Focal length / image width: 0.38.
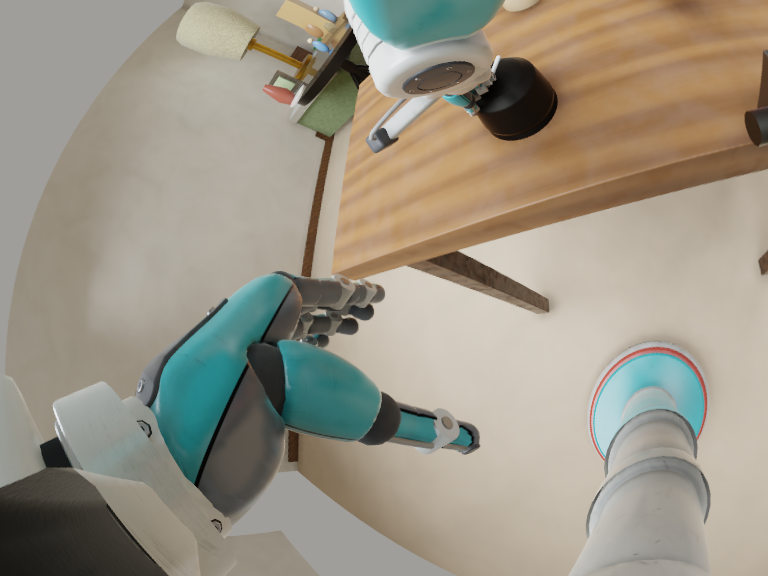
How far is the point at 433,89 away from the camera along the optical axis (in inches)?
4.69

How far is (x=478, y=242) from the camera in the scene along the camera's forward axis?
315 mm

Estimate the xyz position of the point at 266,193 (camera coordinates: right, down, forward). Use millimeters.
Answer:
(-1045, -840, 2344)

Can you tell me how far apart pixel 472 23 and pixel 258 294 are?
0.110 m

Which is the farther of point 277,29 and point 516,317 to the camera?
point 277,29

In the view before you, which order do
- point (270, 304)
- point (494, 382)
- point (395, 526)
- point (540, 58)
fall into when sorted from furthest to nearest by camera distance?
point (395, 526), point (494, 382), point (540, 58), point (270, 304)

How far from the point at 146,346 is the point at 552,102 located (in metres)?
2.348

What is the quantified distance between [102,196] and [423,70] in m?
2.569

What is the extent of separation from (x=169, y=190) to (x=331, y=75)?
1.507m

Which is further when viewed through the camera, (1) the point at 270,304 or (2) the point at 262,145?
(2) the point at 262,145

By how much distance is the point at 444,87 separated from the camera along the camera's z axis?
0.391 feet

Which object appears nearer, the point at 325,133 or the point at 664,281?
the point at 664,281

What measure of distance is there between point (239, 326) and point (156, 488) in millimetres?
38

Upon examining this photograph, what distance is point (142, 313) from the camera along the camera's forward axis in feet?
5.105

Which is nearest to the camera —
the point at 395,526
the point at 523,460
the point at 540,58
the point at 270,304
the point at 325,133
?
the point at 270,304

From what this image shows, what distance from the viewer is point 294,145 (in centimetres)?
258.9

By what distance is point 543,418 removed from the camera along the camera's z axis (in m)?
0.846

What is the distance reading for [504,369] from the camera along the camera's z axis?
101.8 centimetres

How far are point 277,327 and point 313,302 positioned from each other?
34 mm

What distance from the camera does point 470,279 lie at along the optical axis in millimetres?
595

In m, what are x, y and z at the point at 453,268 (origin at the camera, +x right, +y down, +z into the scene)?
(0.135, -0.038, 0.552)

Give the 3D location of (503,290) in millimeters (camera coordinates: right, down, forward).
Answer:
(299, 6, 686)

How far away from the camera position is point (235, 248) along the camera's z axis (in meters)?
2.109
